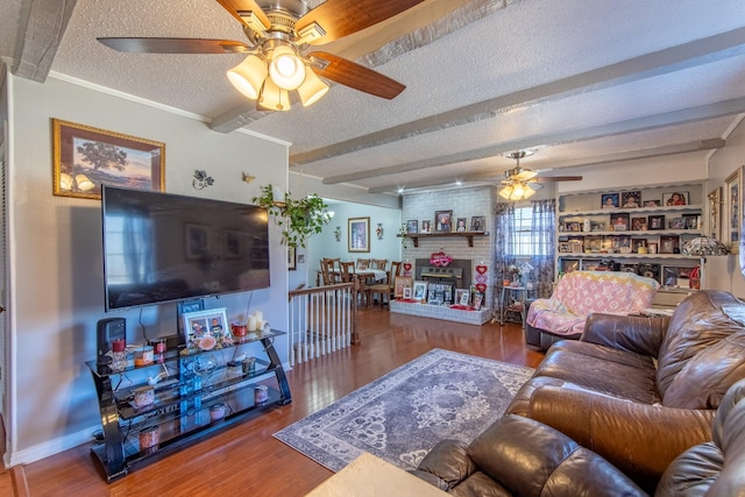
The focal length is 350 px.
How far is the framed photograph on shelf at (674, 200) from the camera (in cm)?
461.3
